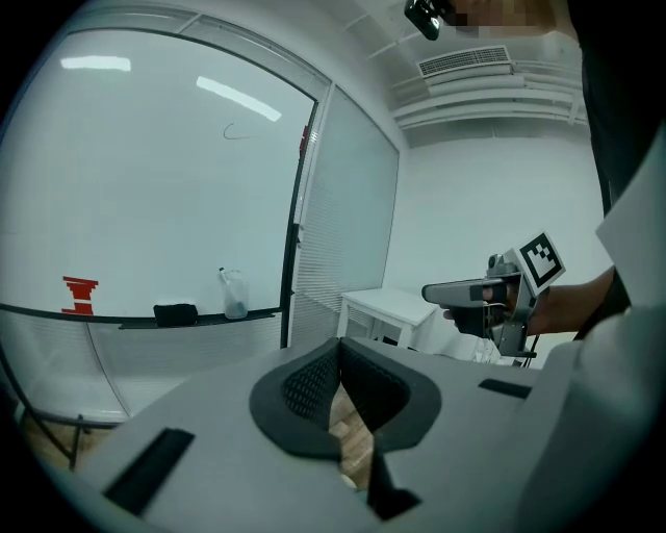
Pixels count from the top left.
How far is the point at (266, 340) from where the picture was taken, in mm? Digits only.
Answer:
611
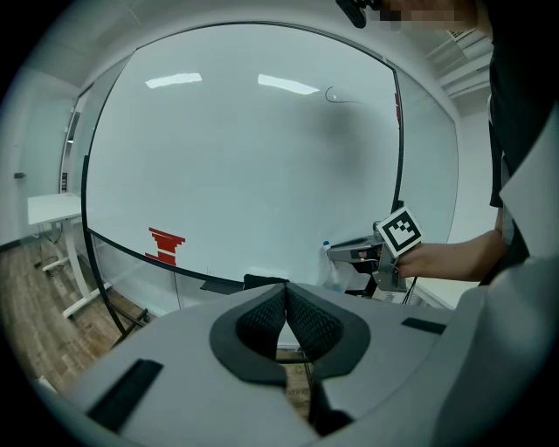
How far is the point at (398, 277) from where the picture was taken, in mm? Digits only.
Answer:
189
